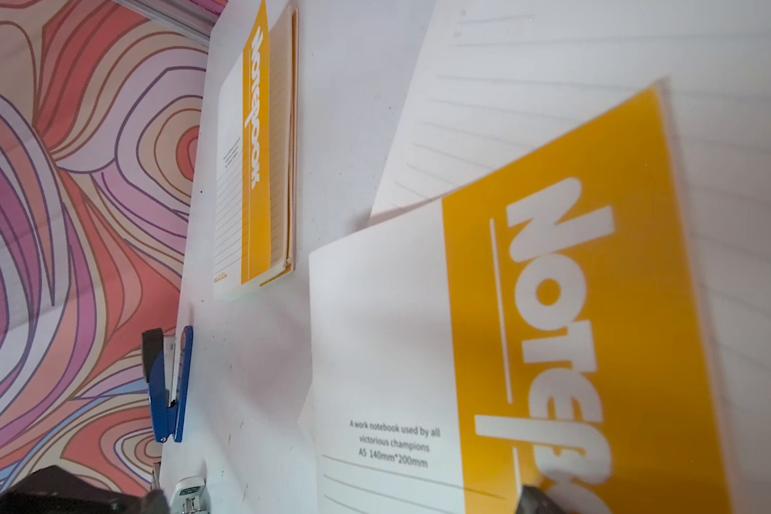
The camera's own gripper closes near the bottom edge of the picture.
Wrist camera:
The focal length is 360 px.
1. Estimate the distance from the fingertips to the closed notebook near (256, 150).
Approx. 26.6 cm
